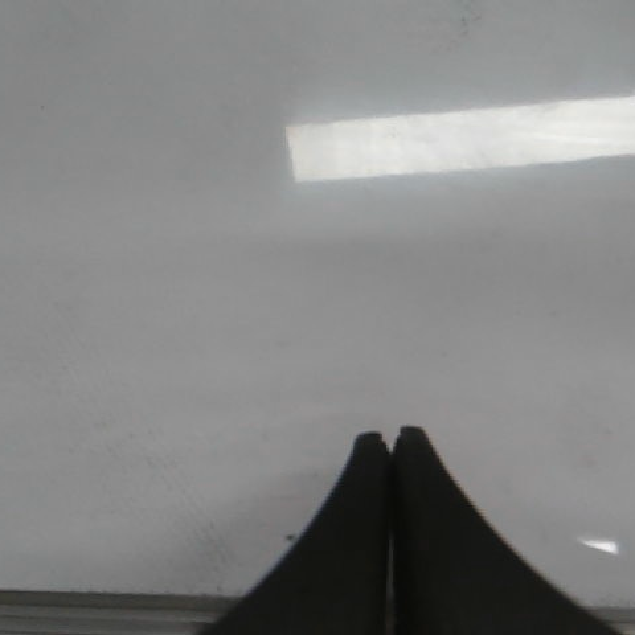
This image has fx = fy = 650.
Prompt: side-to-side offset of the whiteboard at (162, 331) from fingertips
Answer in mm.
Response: Approximately 55 mm left.

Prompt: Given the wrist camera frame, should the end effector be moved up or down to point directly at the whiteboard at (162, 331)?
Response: Direction: up.

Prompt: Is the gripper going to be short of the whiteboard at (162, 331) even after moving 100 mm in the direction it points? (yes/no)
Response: No

